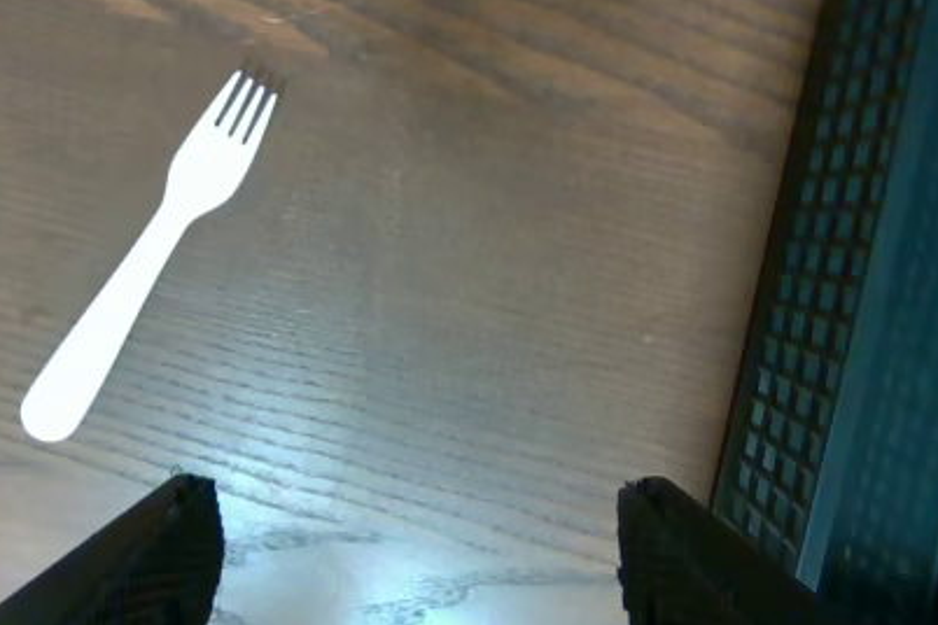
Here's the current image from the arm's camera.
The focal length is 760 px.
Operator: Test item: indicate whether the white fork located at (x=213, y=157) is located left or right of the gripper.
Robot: left
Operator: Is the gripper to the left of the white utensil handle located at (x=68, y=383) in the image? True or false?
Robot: false
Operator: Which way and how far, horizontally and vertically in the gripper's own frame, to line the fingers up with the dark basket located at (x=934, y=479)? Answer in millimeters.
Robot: 216 mm to the right; 149 mm down
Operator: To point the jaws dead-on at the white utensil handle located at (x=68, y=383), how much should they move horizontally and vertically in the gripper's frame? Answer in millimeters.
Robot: 132 mm to the left; 104 mm down
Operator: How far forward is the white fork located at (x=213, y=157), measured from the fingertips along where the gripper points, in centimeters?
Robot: ~20.6 cm
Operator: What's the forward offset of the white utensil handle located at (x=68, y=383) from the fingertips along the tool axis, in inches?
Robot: ~6.7 in
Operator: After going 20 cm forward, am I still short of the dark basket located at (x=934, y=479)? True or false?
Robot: false
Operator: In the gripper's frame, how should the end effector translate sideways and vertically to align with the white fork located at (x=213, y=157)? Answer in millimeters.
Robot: 75 mm to the left; 24 mm down
